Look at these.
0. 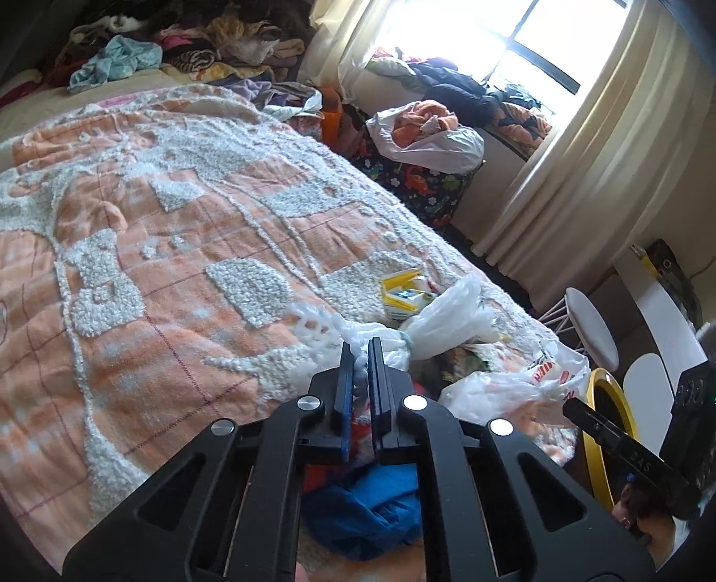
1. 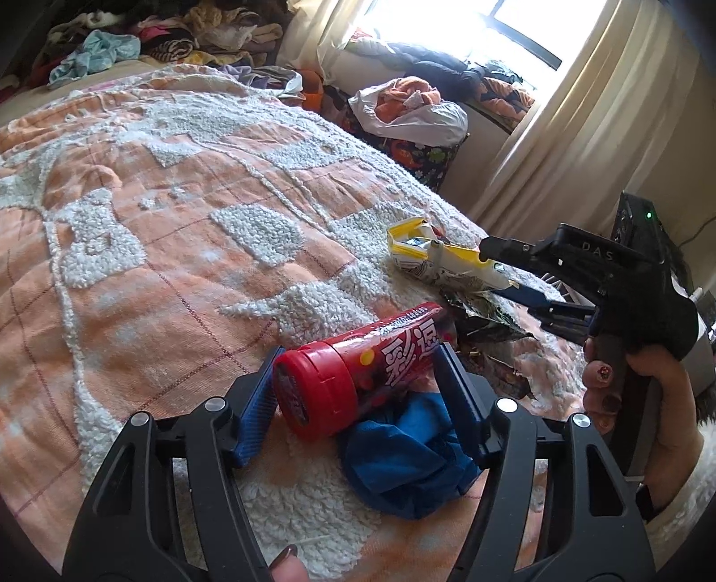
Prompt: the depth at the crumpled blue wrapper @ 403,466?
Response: 8.1cm

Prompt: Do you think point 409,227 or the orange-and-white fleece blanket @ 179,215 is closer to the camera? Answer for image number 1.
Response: The orange-and-white fleece blanket @ 179,215

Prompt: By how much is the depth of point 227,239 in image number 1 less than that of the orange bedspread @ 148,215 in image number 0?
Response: 2.5cm

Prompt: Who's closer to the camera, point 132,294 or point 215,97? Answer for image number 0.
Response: Point 132,294

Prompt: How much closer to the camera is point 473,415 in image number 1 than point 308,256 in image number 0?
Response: 14.2cm

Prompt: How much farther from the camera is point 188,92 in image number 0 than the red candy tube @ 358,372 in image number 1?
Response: 25.3cm

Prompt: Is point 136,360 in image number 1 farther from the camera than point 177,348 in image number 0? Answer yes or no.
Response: No

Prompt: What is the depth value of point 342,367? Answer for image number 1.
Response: 9.0cm

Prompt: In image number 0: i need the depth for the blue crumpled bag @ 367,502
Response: 9.0cm

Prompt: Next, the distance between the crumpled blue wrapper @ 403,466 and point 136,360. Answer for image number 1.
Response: 10.8cm

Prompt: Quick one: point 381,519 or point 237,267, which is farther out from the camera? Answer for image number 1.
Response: Point 237,267

